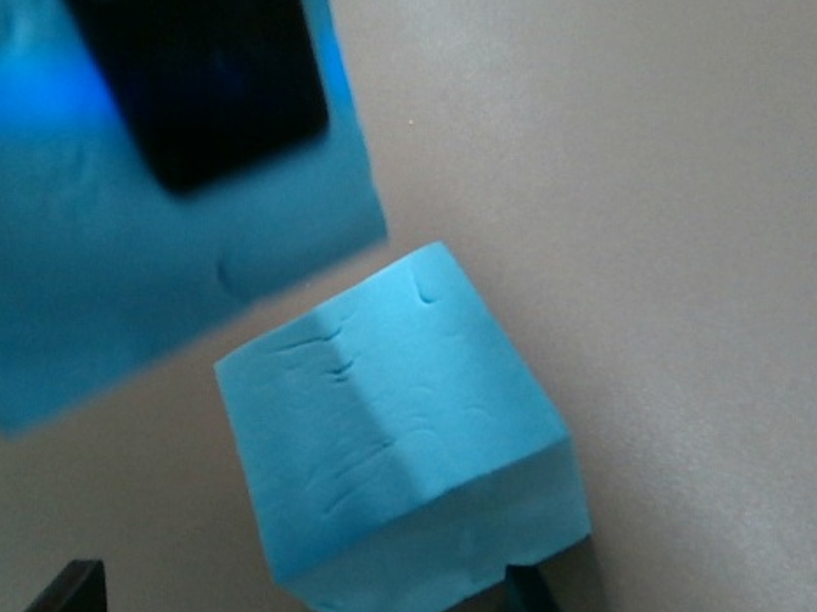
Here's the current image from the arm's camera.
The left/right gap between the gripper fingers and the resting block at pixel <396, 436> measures 1.9 centimetres right.
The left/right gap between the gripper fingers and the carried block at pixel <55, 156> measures 3.8 centimetres left.
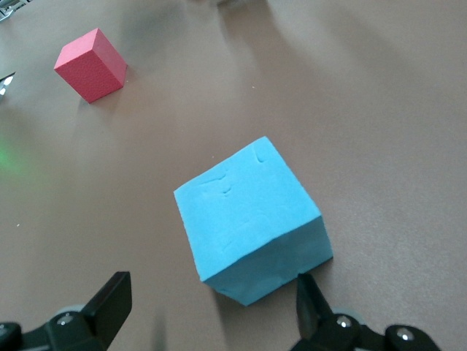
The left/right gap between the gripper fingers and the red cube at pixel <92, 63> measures 16.7 centimetres left.
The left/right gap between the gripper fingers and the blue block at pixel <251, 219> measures 1.8 centimetres right.
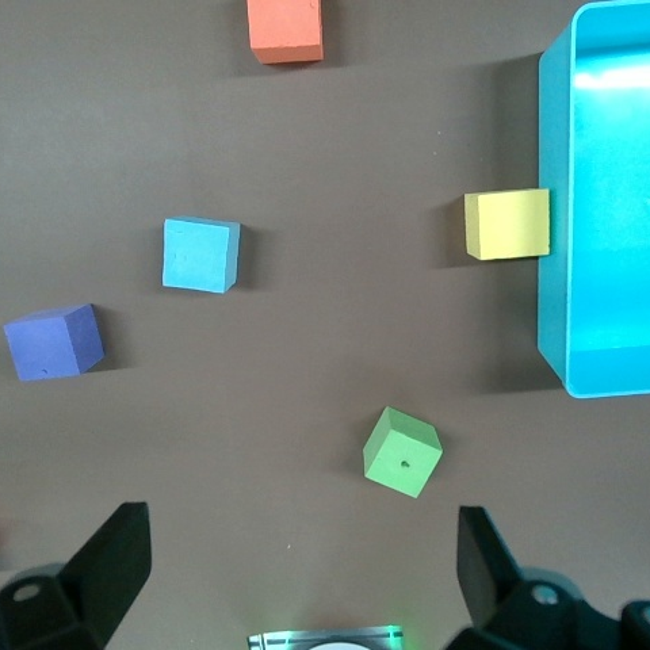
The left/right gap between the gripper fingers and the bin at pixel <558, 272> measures 21.0 centimetres right.
